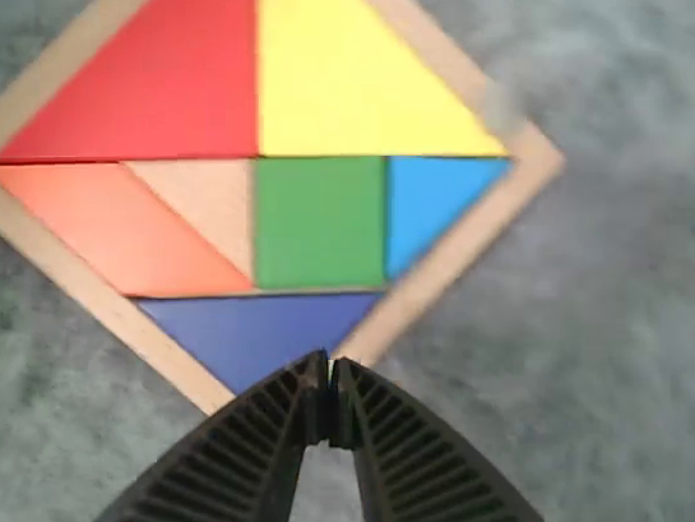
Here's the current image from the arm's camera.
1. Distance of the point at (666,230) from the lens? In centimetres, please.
17.7 cm.
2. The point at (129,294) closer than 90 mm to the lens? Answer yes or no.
No.
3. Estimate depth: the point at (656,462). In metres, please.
0.177 m.
